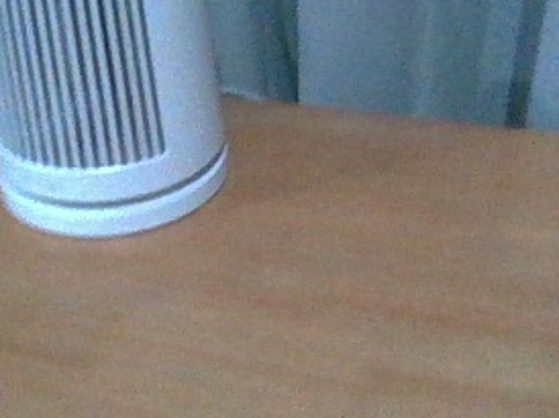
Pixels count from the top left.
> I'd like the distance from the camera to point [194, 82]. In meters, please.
0.399 meters
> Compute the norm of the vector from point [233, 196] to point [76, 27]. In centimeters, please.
13.1 centimeters
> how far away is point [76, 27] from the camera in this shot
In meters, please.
0.354 meters
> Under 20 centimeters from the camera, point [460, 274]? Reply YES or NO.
NO
